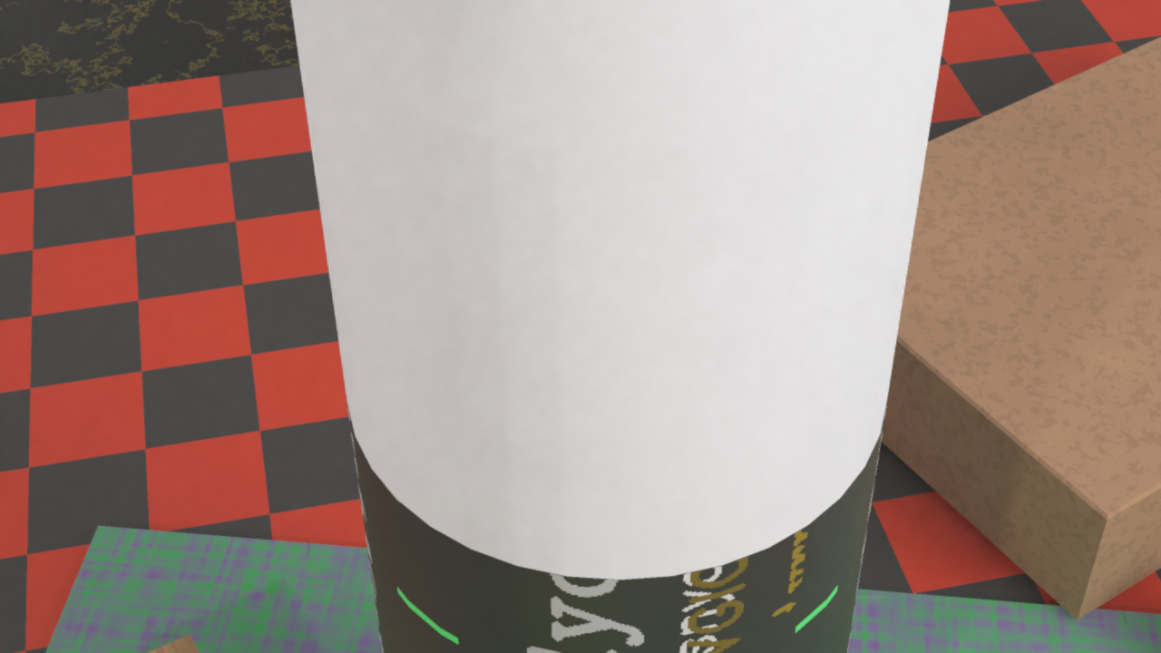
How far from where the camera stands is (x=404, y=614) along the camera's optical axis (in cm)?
28.8

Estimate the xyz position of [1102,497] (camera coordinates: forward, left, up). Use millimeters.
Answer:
(417, -125, -41)

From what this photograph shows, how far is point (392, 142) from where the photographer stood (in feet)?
0.698

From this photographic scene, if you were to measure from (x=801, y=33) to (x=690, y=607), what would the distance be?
0.096 m

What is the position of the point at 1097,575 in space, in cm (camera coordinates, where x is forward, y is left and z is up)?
(43.0, -12.7, -6.1)

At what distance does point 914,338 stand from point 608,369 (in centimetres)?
24.8

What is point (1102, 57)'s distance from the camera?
0.628 metres

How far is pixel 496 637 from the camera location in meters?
0.270

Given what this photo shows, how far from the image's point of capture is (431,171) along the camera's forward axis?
0.212 m

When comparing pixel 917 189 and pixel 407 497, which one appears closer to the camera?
pixel 917 189

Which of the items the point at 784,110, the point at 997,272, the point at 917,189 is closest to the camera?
the point at 784,110

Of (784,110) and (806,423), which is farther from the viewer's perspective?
(806,423)

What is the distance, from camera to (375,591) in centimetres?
30.7

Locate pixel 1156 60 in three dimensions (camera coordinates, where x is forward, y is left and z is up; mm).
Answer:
(552, -182, 84)

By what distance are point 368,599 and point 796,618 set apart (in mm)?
194

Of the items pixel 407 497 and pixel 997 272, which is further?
pixel 997 272

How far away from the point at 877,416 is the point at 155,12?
5.619 ft

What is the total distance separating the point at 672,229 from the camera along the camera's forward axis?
0.687 ft

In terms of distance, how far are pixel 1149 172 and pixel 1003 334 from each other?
88 millimetres

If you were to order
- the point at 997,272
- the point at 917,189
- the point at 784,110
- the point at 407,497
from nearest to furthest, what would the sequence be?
the point at 784,110
the point at 917,189
the point at 407,497
the point at 997,272

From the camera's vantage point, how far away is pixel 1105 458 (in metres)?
0.427

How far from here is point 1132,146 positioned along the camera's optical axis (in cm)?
51.9

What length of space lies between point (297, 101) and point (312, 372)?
0.452 ft
